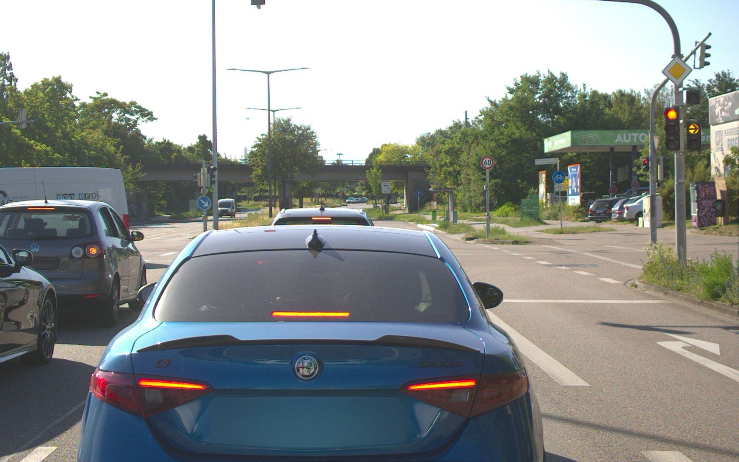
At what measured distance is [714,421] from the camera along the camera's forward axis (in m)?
9.63

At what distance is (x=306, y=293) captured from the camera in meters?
4.73

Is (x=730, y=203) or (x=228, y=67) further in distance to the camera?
(x=228, y=67)

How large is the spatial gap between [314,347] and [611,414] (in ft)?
18.2

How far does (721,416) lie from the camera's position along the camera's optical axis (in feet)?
31.9

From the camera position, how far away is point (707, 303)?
793 inches

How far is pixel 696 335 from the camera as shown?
16.2 metres

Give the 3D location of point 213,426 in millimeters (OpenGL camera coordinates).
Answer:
(-540, -695, -4621)

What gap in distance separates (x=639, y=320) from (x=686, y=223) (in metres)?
42.2

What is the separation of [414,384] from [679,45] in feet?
69.7

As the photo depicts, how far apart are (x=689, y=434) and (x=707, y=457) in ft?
3.14

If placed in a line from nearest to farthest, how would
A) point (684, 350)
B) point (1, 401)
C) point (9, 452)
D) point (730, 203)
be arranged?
1. point (9, 452)
2. point (1, 401)
3. point (684, 350)
4. point (730, 203)

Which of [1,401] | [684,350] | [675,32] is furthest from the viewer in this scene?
[675,32]

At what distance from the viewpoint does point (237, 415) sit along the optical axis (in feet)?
14.5

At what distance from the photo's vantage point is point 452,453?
465 cm

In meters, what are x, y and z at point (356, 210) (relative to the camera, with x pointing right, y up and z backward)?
(-0.13, 0.20, -16.37)

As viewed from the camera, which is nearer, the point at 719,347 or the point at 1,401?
the point at 1,401

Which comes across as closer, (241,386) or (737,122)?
(241,386)

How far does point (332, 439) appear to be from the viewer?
15.0ft

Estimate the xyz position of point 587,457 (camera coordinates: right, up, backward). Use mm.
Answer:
(1345, -1405, -8064)

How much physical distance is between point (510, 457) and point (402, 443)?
1.26 ft

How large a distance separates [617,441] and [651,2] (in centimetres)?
1733

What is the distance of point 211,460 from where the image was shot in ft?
15.1
